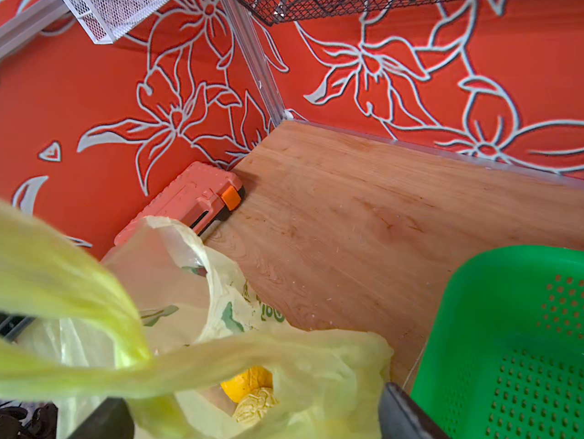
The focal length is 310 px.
The left-right offset of the green perforated basket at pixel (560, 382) with respect to the end effector is 0.275 meters right.
